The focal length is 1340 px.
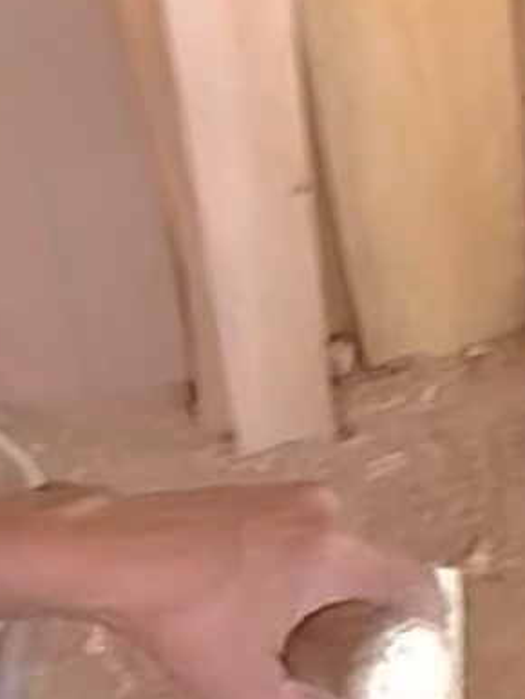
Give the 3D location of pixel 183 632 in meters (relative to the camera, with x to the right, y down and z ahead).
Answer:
(-0.029, 0.105, 0.513)

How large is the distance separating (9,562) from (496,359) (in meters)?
1.08

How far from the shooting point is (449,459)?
4.708 feet

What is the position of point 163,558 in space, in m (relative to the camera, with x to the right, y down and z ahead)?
(-0.036, 0.077, 0.509)

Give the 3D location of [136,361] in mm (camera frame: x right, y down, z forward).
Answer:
(-133, 11, 1446)

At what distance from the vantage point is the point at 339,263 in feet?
4.78

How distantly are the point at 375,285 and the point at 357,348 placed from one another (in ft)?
0.31

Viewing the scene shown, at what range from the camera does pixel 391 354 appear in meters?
1.53

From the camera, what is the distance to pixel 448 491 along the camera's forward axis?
142.7 centimetres

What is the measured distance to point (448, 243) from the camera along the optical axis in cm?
143.2

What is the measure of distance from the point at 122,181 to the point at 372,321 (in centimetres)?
34.7

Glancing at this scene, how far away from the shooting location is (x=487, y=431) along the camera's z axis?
4.884 ft

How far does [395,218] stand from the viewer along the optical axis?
4.623 feet

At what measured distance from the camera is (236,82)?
1.21m

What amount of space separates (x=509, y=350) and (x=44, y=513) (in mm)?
1069

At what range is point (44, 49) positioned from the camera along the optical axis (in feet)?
4.05

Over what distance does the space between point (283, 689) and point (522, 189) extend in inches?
37.22
